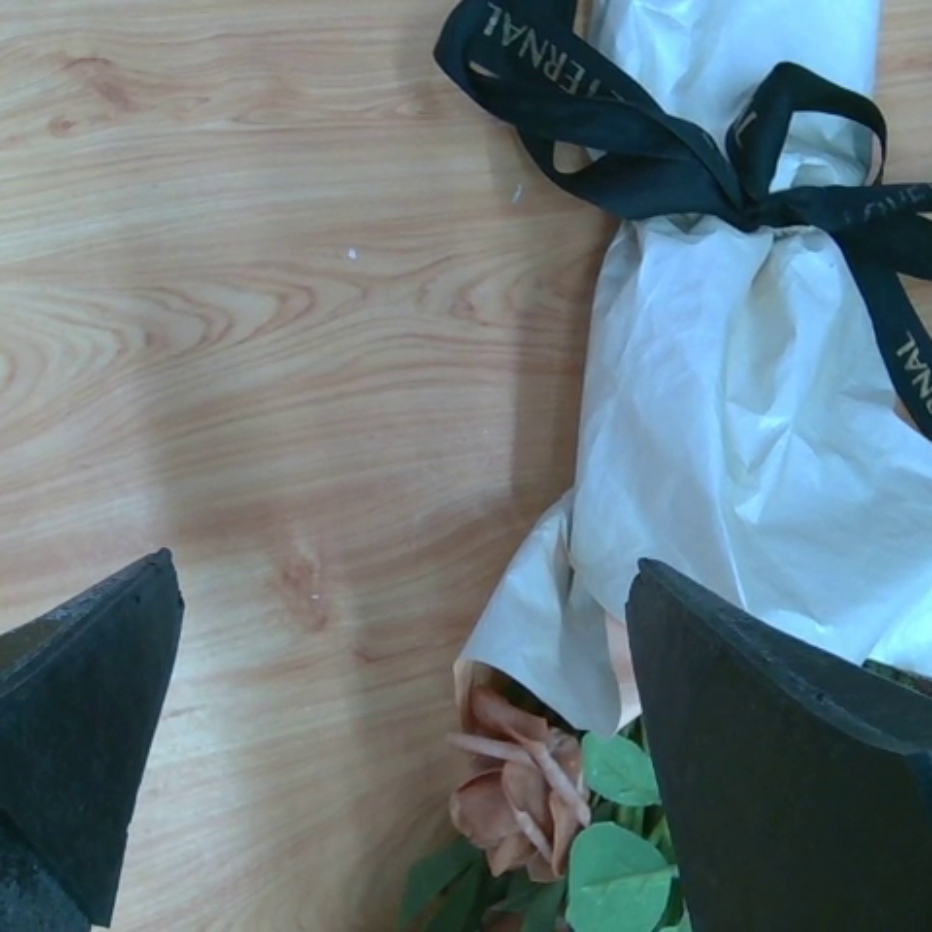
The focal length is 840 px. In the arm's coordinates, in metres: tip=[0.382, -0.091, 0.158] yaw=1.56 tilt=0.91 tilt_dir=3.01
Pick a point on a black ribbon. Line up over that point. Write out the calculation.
Black ribbon: at (513, 57)
Where the gripper would land: (336, 526)
Gap right in the image: about 0.050 m
Gap up in the image: about 0.153 m
Image right, in the arm's axes = (cos(yaw), sin(yaw)) = (cos(1.56), sin(1.56)) = (0.011, 1.000)
Image up, in the arm's axes = (-sin(yaw), cos(yaw)) = (-1.000, 0.011)
Move = gap right * image right + gap up * image up = 0.050 * (0.011, 1.000) + 0.153 * (-1.000, 0.011) = (-0.152, 0.052) m
New position = tip + move = (0.382, -0.091) + (-0.152, 0.052) = (0.230, -0.039) m
Length of the move = sqrt((-0.152)^2 + 0.052^2) = 0.161 m
Lined up before moving (within 0.02 m)? 0.161 >= 0.02, so no
